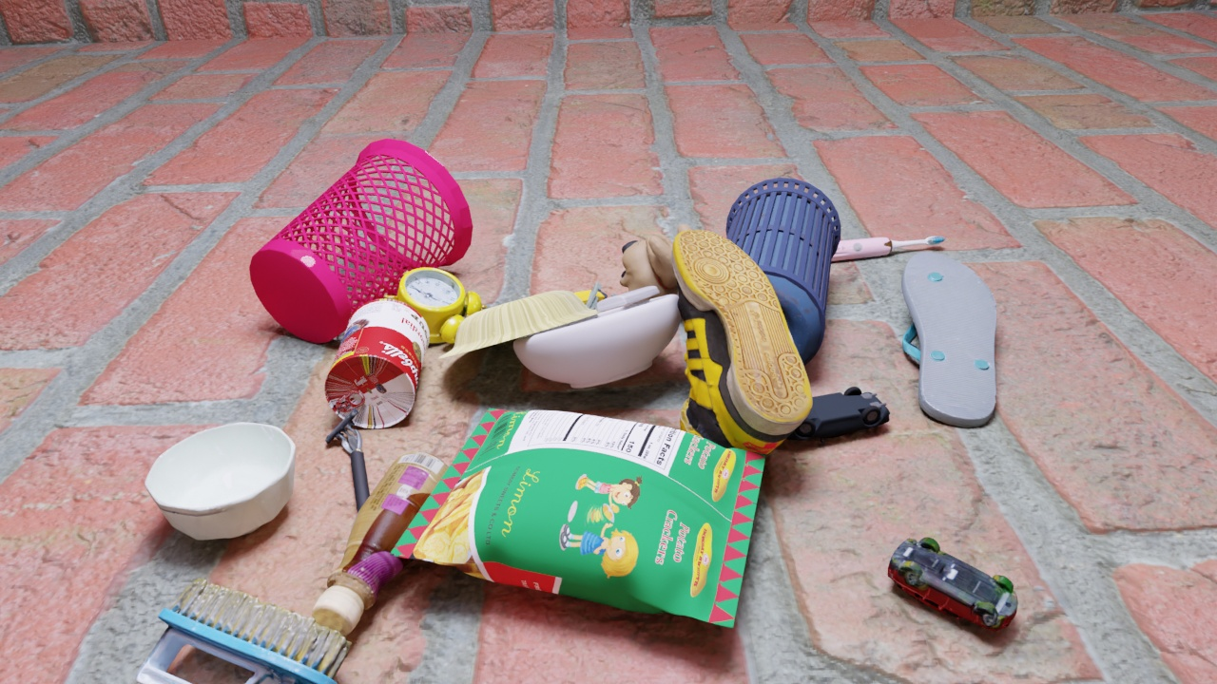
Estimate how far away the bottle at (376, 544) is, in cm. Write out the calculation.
Opposite edges: (421, 453), (337, 631)
Real span across the line of sight ≈ 15.4 cm
Apparent span = √((421 - 337)² + (631 - 453)²) = 197 px
Focal length ≈ 870 px
Distance = focal length · real span / apparent span = 870 · 15.4 / 197 = 68.0 cm
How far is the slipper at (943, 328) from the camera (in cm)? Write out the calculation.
Opposite edges: (942, 253), (967, 427)
Real span across the line of sight ≈ 19.0 cm
Apparent span = √((967 - 942)² + (427 - 253)²) = 176 px
Distance = focal length · real span / apparent span = 870 · 19.0 / 176 = 93.9 cm
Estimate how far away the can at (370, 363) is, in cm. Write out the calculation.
Opposite edges: (378, 299), (378, 429)
Real span across the line of sight ≈ 13.2 cm
Apparent span = 429 - 299 = 130 px
Distance = focal length · real span / apparent span = 870 · 13.2 / 130 = 88.3 cm
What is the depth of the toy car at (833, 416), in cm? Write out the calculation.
Opposite edges: (789, 436), (889, 411)
Real span across the line of sight ≈ 9.9 cm
Apparent span = √((889 - 789)² + (436 - 411)²) = 103 px
Distance = focal length · real span / apparent span = 870 · 9.9 / 103 = 83.6 cm
